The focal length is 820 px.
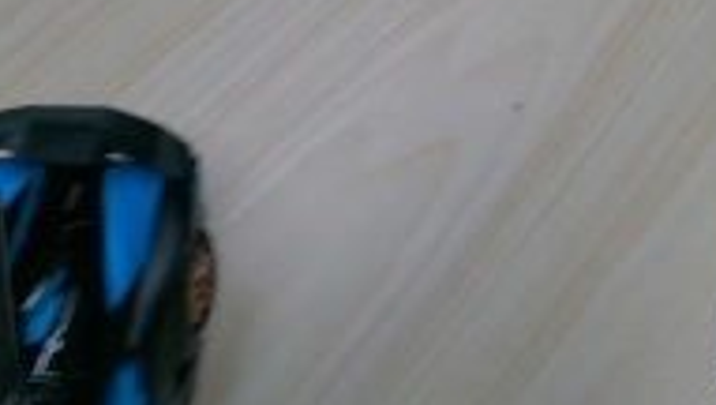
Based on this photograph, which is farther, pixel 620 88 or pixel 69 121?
pixel 620 88

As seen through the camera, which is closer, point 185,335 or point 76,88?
point 185,335

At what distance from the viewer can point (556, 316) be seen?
0.592 ft

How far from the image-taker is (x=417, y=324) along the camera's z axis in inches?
7.14

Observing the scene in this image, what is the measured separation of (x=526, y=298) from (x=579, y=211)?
0.084 feet

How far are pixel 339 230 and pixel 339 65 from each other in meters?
0.050

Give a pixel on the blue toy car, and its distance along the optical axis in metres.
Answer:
(69, 358), 0.151 metres

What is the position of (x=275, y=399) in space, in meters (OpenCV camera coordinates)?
(-0.018, 0.042, 0.175)

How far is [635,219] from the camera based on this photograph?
0.191m

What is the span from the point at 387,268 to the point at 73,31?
12.0 centimetres

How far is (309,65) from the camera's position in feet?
0.722

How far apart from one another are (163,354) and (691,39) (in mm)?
155

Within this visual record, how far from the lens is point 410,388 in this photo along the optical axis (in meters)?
0.174

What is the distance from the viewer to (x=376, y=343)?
0.180 metres

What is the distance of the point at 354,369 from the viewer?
0.177 m

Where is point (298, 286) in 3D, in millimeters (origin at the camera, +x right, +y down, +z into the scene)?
(-14, 19, 188)

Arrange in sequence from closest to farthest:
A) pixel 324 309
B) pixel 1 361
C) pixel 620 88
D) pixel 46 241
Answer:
1. pixel 1 361
2. pixel 46 241
3. pixel 324 309
4. pixel 620 88

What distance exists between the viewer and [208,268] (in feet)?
0.588
